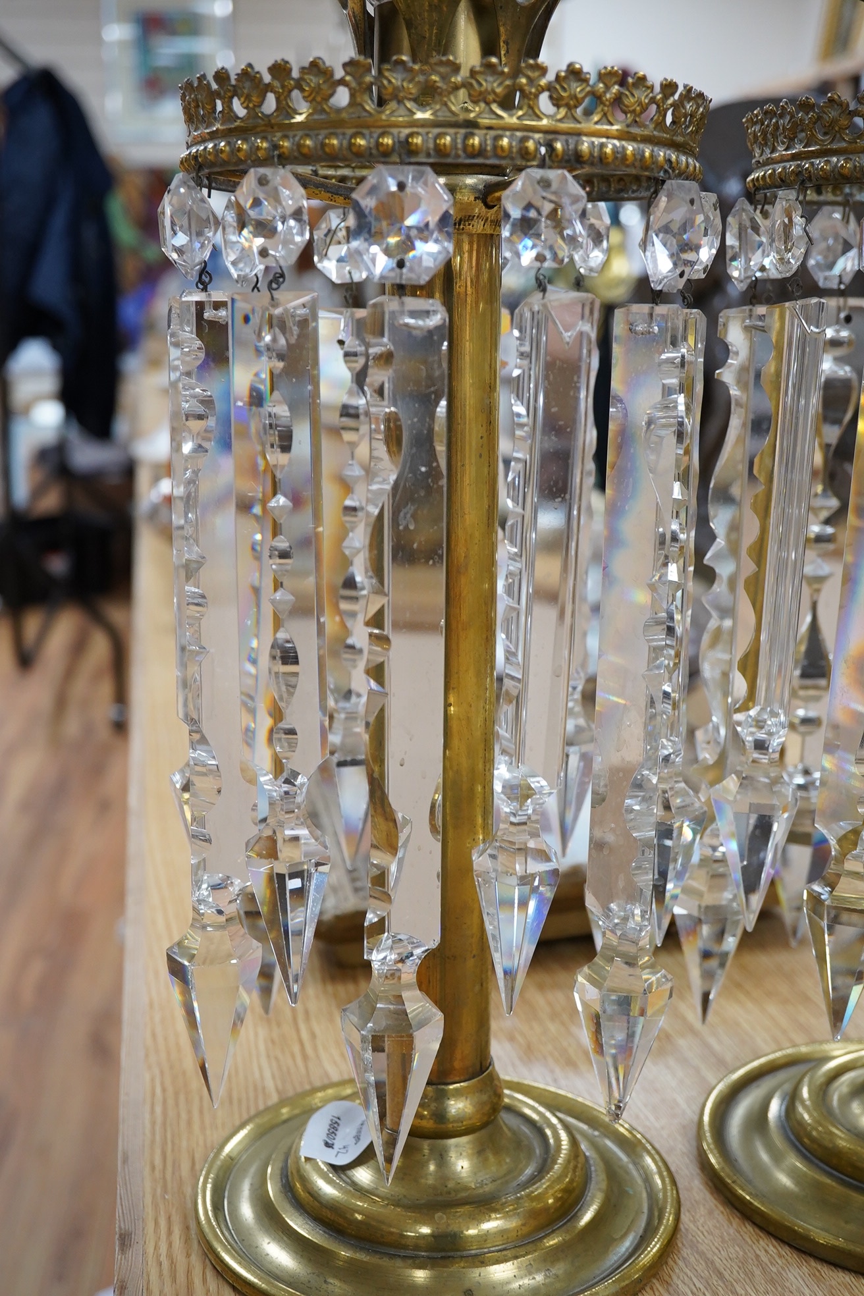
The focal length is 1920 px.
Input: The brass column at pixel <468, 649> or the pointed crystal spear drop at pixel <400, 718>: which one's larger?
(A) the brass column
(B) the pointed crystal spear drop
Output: (A)
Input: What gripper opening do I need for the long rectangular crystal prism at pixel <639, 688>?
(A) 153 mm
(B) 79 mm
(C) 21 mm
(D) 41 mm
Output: (C)
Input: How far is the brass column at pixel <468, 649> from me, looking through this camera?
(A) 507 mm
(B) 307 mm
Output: (A)
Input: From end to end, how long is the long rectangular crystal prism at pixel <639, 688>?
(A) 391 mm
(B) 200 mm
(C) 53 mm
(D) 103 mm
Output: (B)
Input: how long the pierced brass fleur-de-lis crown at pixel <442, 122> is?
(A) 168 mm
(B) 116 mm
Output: (B)
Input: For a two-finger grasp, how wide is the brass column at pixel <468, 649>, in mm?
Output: 12 mm
